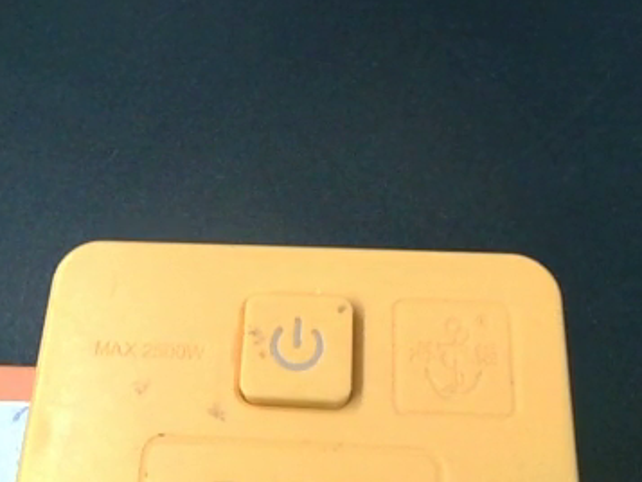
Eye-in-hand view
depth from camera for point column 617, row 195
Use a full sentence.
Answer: The depth of point column 617, row 195 is 18.3 cm.
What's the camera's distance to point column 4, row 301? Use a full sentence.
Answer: Measured from the camera, point column 4, row 301 is 17.6 cm away.
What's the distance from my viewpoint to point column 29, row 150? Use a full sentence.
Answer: Point column 29, row 150 sits 19.4 cm from the camera.
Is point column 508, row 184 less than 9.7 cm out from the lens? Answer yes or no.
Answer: No.
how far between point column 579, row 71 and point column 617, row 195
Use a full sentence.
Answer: A string stretched from point column 579, row 71 to point column 617, row 195 would measure 3.8 cm.
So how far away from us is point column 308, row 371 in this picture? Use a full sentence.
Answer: Point column 308, row 371 is at a depth of 7.4 cm.
